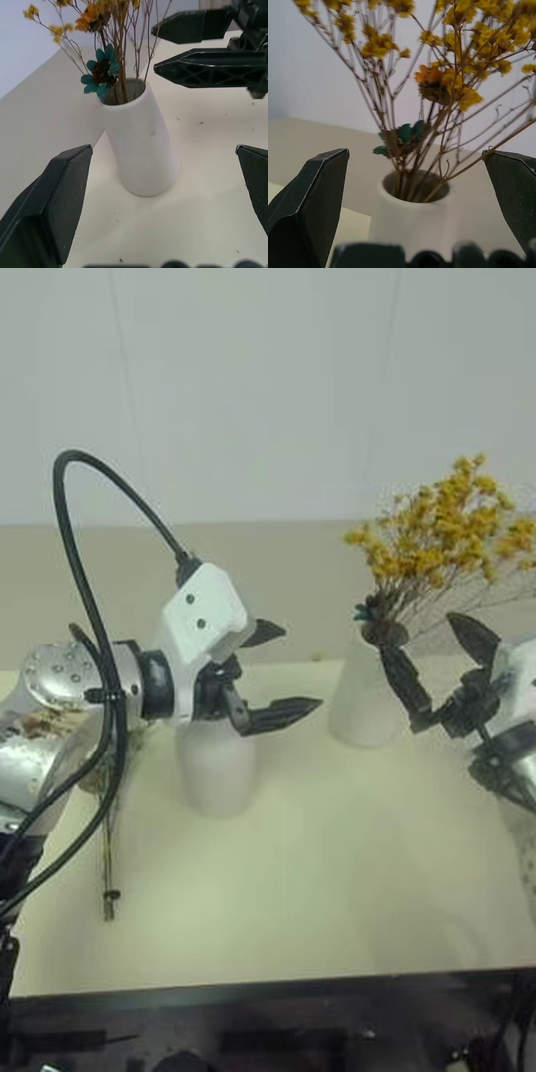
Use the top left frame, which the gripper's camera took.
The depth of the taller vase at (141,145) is 0.235 m.
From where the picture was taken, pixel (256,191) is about 0.086 m away.
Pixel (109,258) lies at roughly 0.254 m from the camera.
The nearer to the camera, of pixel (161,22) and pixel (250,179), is pixel (250,179).
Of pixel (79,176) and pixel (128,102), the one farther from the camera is pixel (128,102).
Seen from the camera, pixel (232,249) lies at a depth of 0.223 m.
